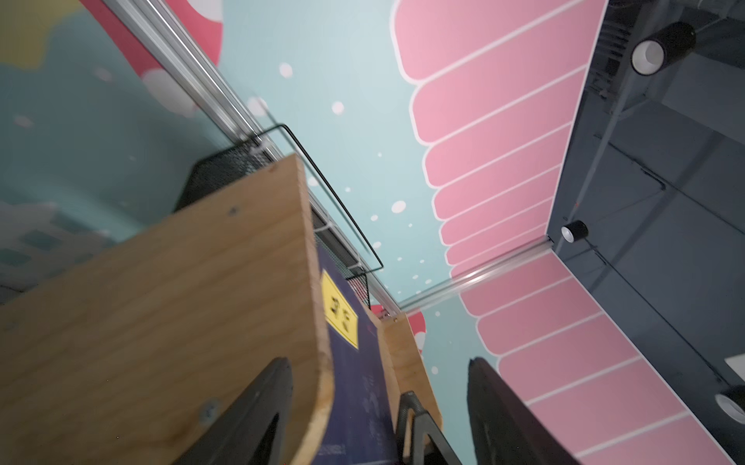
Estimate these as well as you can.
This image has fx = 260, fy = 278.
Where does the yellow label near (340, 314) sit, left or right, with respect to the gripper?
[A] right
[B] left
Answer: [B] left
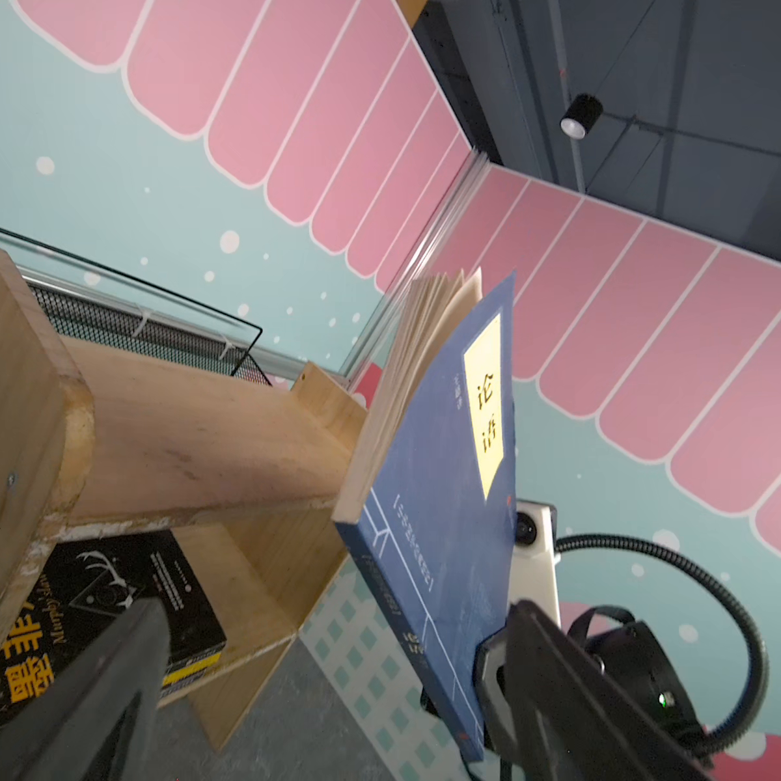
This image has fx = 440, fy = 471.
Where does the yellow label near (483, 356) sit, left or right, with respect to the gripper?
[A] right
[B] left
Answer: [A] right
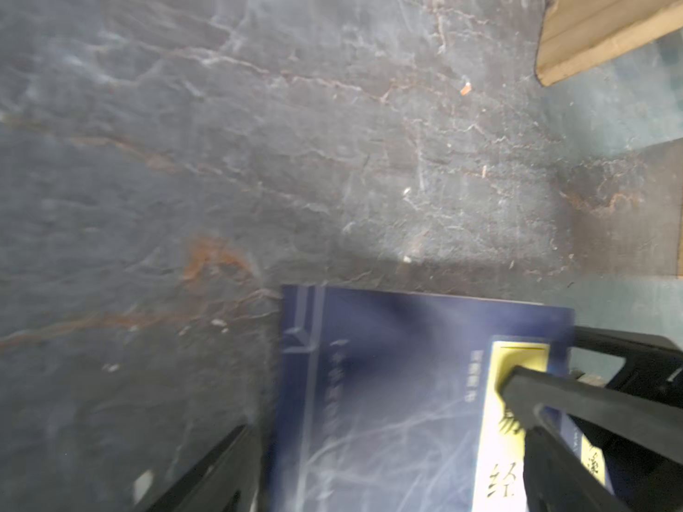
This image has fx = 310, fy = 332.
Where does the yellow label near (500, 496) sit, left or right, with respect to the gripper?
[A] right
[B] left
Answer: [A] right
